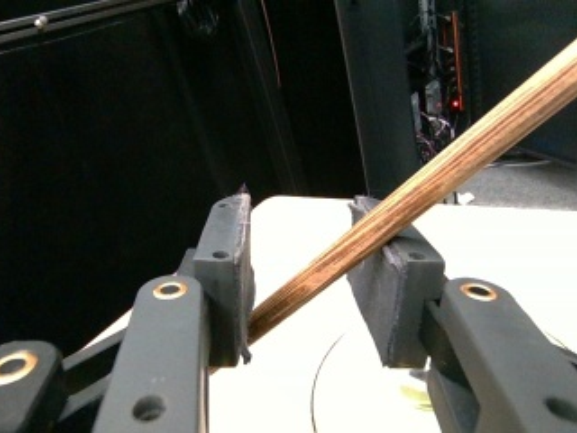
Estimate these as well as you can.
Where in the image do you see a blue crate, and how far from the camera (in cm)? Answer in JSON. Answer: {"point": null, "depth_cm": null}
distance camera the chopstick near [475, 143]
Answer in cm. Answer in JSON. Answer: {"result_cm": 7.7}
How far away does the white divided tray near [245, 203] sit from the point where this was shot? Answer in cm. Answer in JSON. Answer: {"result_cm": null}
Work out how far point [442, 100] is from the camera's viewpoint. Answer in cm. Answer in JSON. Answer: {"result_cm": 183.8}
